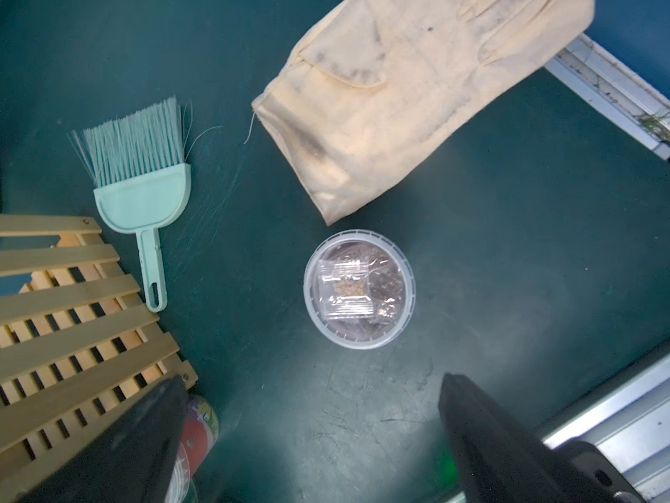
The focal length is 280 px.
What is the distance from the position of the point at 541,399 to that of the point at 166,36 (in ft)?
1.478

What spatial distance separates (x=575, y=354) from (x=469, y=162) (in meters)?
0.149

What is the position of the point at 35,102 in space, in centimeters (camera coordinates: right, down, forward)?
(-36.6, -16.8, 30.0)

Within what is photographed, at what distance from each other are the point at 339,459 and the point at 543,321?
7.70 inches

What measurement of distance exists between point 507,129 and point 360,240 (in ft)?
0.471

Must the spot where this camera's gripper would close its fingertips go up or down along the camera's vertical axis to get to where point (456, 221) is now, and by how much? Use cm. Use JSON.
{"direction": "up", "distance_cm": 6.8}

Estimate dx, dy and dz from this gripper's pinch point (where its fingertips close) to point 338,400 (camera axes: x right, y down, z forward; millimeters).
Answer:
(11, 75, 157)

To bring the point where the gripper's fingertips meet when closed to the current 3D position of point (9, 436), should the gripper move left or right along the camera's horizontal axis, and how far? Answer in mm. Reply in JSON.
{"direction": "left", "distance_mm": 180}

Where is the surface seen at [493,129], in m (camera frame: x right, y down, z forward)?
(0.120, -0.087, 0.223)

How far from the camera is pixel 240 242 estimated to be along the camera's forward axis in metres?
0.262

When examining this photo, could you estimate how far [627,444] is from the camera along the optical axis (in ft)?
0.705

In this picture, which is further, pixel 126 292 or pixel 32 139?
pixel 32 139

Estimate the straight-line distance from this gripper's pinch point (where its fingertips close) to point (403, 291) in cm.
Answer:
9.8

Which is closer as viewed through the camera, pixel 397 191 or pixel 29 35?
pixel 397 191

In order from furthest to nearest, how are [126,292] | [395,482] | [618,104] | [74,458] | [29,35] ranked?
[29,35] → [126,292] → [395,482] → [618,104] → [74,458]

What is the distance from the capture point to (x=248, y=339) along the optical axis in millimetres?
266

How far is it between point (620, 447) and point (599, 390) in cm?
3.5

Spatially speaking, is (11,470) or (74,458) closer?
(74,458)

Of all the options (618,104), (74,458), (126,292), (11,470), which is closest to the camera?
(74,458)

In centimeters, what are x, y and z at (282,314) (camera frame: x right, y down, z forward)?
(-5.0, 5.3, 25.9)

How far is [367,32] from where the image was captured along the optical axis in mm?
217

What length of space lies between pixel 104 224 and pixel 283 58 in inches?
10.01

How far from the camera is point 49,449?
16.9 cm

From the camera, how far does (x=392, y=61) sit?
0.216m

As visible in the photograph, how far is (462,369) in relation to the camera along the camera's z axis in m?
0.236

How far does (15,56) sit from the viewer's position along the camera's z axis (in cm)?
30.3

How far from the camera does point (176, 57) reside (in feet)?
0.870
